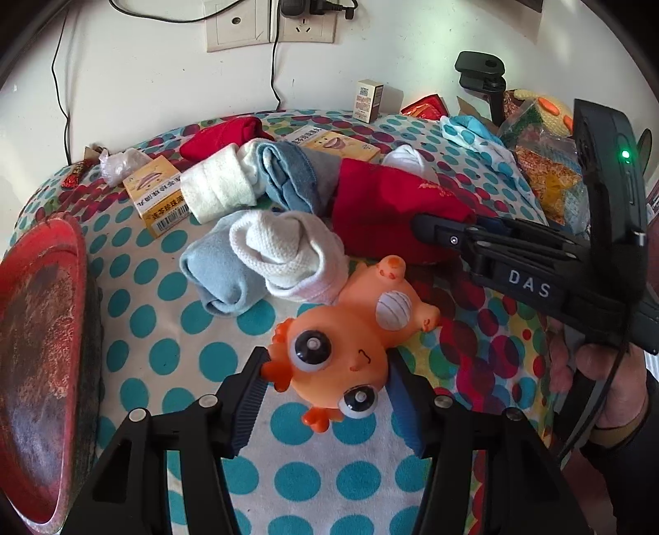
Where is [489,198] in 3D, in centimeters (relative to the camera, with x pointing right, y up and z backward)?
(19.2, 10.1, -24.0)

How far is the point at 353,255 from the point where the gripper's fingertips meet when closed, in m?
0.075

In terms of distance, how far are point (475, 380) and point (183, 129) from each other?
443 mm

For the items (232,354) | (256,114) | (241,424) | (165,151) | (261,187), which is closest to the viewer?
(241,424)

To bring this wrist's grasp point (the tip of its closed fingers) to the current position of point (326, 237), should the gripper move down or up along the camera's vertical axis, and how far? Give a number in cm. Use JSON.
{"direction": "up", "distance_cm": 5.6}

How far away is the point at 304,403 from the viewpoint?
129 mm

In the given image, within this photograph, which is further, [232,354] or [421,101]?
[421,101]

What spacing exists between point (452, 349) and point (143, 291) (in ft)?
0.732

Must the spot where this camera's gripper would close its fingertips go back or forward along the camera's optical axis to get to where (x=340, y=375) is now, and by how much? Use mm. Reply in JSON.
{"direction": "back", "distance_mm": 38}

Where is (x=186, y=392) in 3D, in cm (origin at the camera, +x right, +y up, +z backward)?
(-8.2, -6.4, -12.4)

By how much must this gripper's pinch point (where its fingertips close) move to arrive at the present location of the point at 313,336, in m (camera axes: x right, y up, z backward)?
(-0.004, 0.016, 0.039)

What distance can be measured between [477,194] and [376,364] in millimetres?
253

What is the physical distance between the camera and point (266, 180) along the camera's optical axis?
0.520 feet

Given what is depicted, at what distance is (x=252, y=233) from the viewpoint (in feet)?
0.329

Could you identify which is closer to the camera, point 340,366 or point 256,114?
point 340,366

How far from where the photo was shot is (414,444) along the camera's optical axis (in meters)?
0.064

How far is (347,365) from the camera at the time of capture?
0.092 meters

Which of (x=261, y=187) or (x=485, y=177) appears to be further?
(x=485, y=177)

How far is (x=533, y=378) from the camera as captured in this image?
0.449ft

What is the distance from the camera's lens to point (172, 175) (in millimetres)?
177

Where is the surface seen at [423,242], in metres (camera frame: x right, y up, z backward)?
(0.063, 0.027, -0.153)

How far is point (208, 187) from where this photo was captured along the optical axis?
162mm

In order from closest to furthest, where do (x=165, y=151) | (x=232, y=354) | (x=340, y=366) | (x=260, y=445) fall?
(x=340, y=366), (x=260, y=445), (x=232, y=354), (x=165, y=151)

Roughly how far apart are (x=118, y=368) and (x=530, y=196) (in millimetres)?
476

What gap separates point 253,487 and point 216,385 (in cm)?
6.4

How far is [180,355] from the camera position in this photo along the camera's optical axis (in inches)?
5.31
